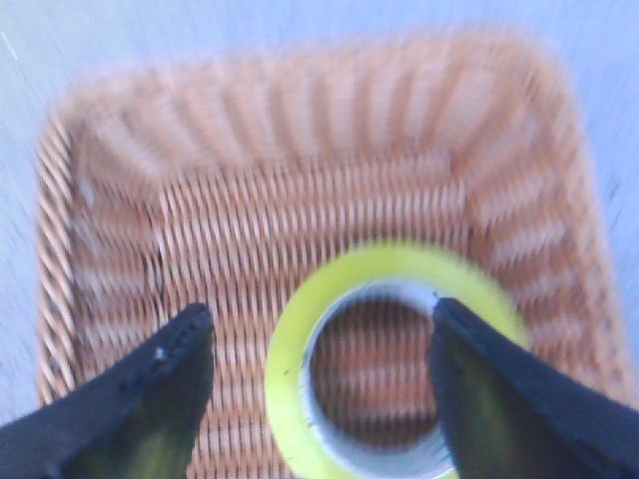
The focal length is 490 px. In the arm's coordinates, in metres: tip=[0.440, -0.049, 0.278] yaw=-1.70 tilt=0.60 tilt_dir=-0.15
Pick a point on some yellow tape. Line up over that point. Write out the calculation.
Yellow tape: at (433, 266)
Where the gripper would land: (307, 352)
Error right in the picture ≈ 0.055 m
Error up in the picture ≈ 0.039 m
Picture right, in the arm's axes = (cos(yaw), sin(yaw)) = (cos(-1.70), sin(-1.70)) = (-0.129, -0.992)
Picture up, in the arm's axes = (-sin(yaw), cos(yaw)) = (0.992, -0.129)
Move = error right × picture right + error up × picture up = 0.055 × (-0.129, -0.992) + 0.039 × (0.992, -0.129) = (0.032, -0.060) m
Goal = tip + move = (0.440, -0.049) + (0.032, -0.060) = (0.472, -0.109) m
Distance to move = √(0.032² + (-0.060)²) = 0.068 m
Lined up before moving (within 0.02 m)? 0.068 ≥ 0.02, so no
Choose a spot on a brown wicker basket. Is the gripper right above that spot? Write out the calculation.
Brown wicker basket: at (205, 182)
Where the gripper would land: (307, 352)
Error right in the picture ≈ -0.060 m
Error up in the picture ≈ 0.089 m
Picture right, in the arm's axes = (cos(yaw), sin(yaw)) = (cos(-1.70), sin(-1.70)) = (-0.129, -0.992)
Picture up, in the arm's axes = (-sin(yaw), cos(yaw)) = (0.992, -0.129)
Move = error right × picture right + error up × picture up = -0.060 × (-0.129, -0.992) + 0.089 × (0.992, -0.129) = (0.096, 0.048) m
Goal = tip + move = (0.440, -0.049) + (0.096, 0.048) = (0.536, -0.001) m
Distance to move = √(0.096² + 0.048²) = 0.107 m
Lined up (within 0.02 m)? 0.107 ≥ 0.02, so no
